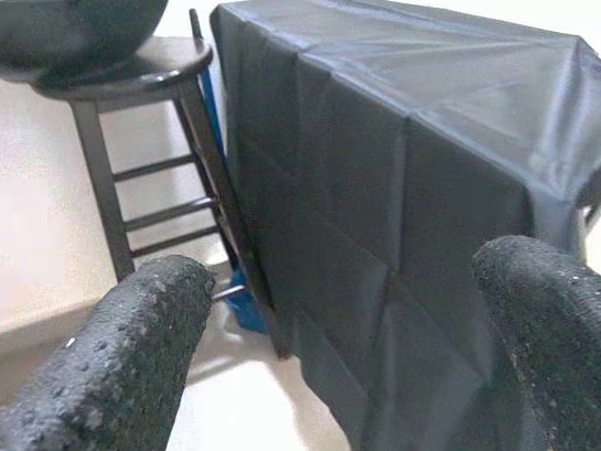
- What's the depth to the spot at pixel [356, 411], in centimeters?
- 58 centimeters
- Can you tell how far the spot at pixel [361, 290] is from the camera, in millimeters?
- 482 millimeters
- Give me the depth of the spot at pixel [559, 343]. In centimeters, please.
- 7 centimeters
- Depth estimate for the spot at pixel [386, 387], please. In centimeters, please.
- 48 centimeters
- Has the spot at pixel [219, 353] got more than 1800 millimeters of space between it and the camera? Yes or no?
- no
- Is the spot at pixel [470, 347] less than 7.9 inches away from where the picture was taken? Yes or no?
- no
